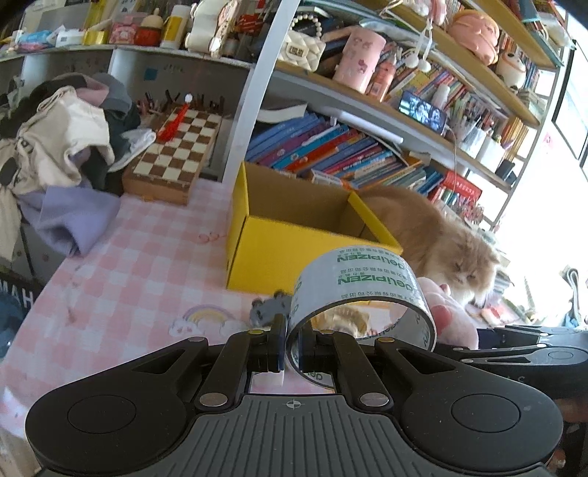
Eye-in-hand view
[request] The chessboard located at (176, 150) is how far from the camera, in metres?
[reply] 0.505 m
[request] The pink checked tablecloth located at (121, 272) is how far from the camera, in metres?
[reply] 0.312 m
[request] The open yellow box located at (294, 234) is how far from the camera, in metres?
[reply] 0.330 m
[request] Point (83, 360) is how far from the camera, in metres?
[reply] 0.198 m
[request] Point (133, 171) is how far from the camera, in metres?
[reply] 0.444 m
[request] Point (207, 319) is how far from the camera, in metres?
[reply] 0.312 m
